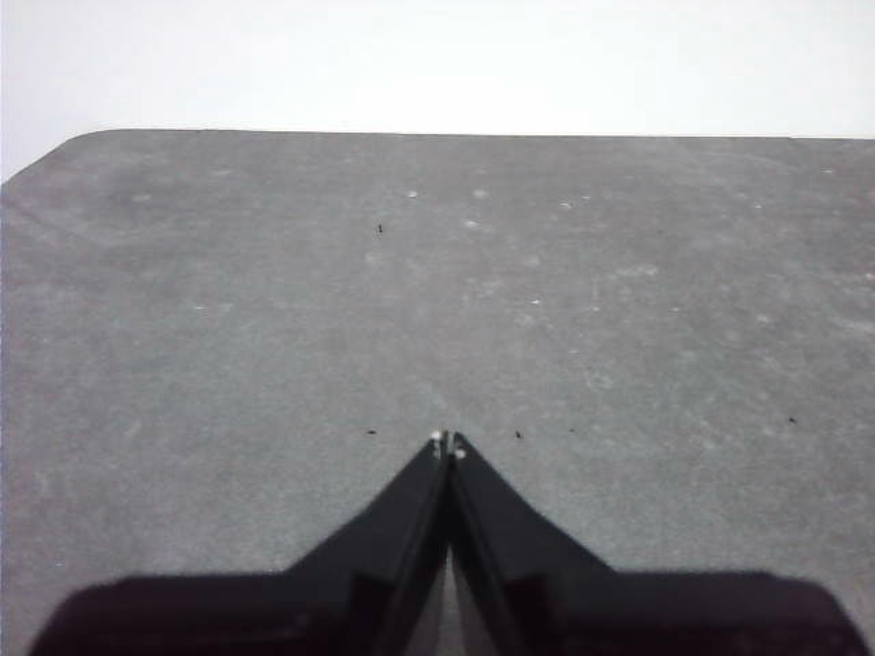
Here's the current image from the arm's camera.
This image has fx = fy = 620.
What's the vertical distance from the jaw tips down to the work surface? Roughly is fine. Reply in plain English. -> The drop is 12cm.
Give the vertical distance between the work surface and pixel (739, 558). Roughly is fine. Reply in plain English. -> It's 0cm up.
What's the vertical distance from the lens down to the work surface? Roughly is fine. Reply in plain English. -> The camera is at 21cm.
